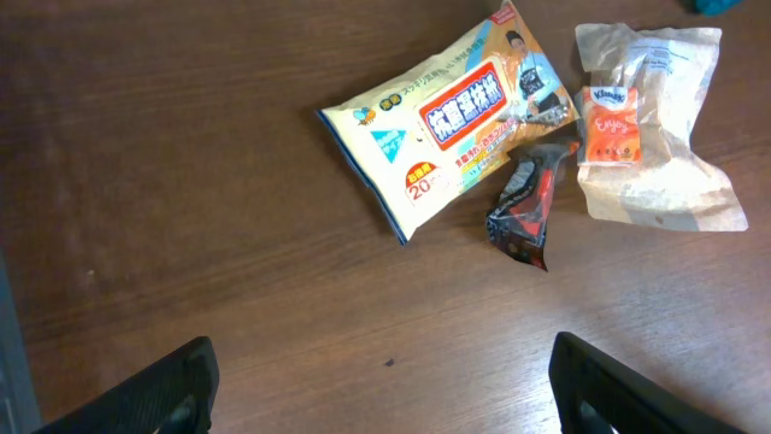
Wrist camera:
Quick check: fingertips to the packet seen at (x=427, y=132), along the approach axis, how far?
Answer:
10.4 inches
Give the lateral move that would center the gripper on the packet seen at (x=427, y=132).
Answer:
1.4 inches to the right
